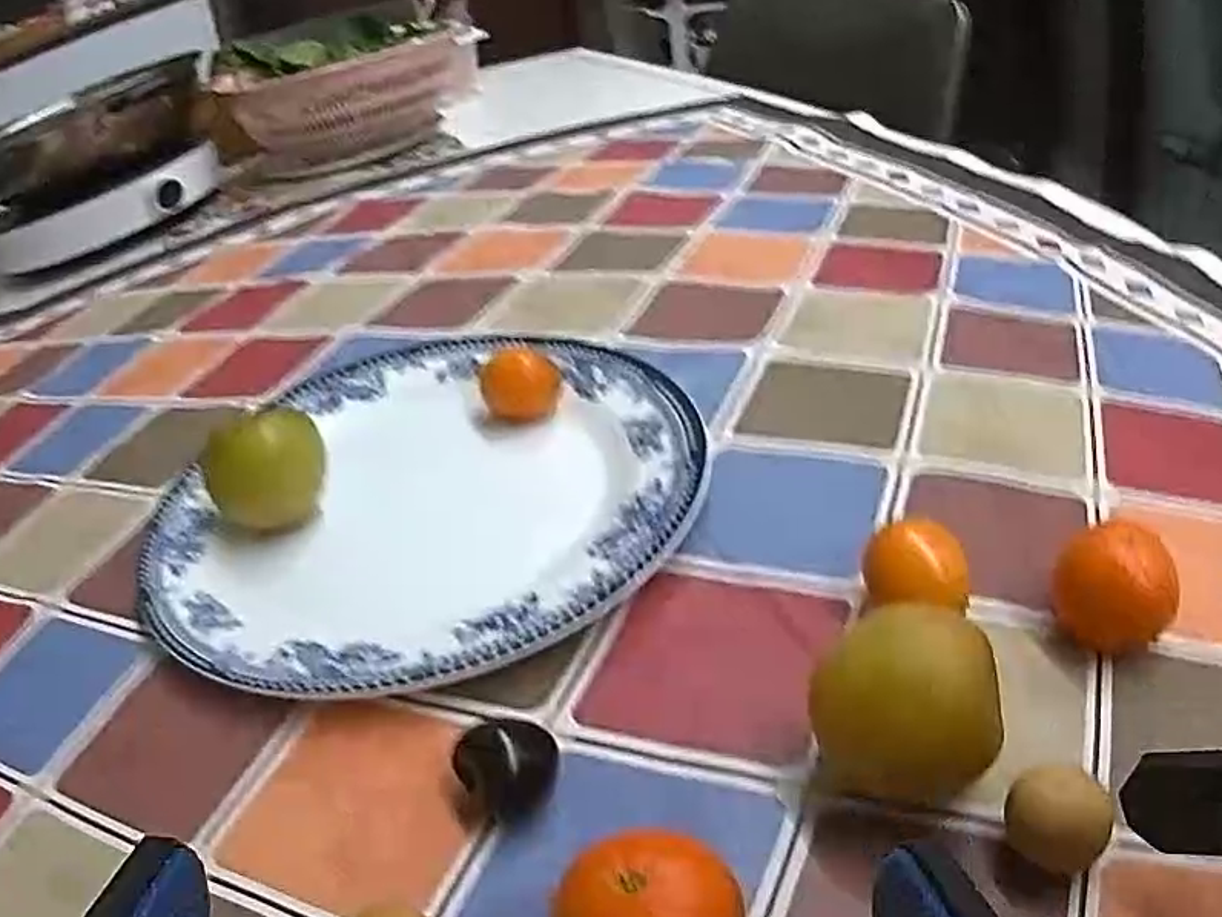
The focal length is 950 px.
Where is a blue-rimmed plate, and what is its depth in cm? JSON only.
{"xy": [645, 536], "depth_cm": 29.8}
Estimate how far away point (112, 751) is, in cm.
28.3
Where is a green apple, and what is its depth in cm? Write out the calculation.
Location: (264, 470)
Edge pixels: (251, 412), (281, 535)
Apparent size = √((281 − 251)² + (535 − 412)²) = 127 px
Physical size ≈ 4.8 cm
Distance = focal length × physical size ÷ apparent size = 950 × 4.8 ÷ 127 = 35.9 cm
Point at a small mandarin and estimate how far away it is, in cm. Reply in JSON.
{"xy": [518, 383], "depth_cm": 37.2}
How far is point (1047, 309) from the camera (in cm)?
40.8
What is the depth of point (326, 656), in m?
0.28
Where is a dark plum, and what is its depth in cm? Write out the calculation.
Location: (507, 767)
Edge pixels: (452, 769), (556, 769)
Apparent size = 556 − 452 = 104 px
Physical size ≈ 2.6 cm
Distance = focal length × physical size ÷ apparent size = 950 × 2.6 ÷ 104 = 23.8 cm
